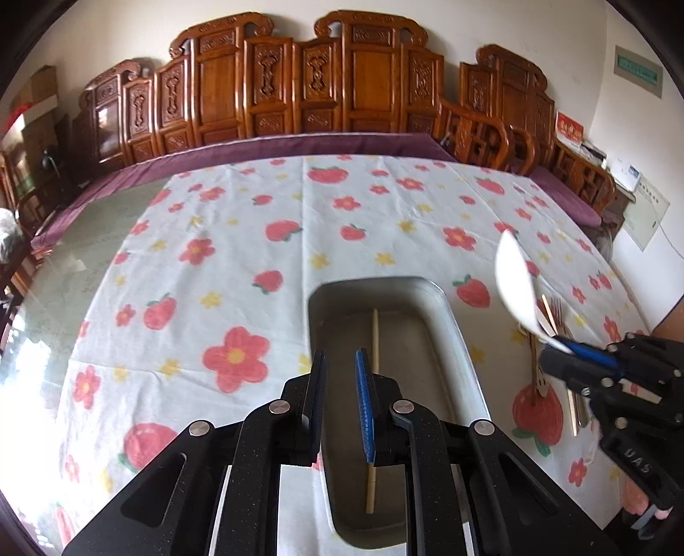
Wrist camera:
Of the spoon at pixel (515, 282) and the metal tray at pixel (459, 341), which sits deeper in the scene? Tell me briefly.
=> The metal tray is farther.
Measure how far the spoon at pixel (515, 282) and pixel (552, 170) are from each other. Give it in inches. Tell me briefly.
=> Just about 66.8 in.
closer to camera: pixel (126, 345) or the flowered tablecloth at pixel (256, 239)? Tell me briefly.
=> Pixel (126, 345) is closer.
